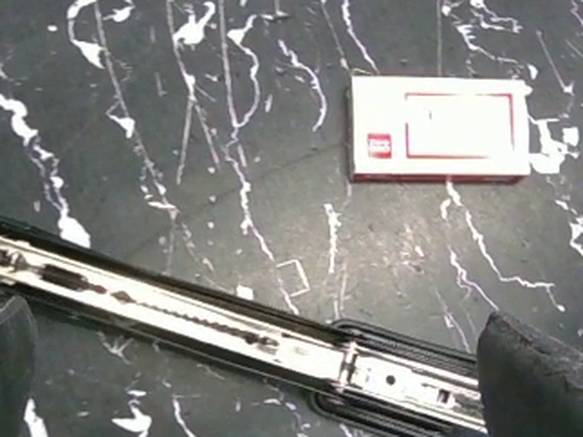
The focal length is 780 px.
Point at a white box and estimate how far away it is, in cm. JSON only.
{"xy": [437, 127], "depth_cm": 30.2}
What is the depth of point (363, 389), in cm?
26.8
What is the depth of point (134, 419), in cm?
29.0
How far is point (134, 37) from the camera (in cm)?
31.7
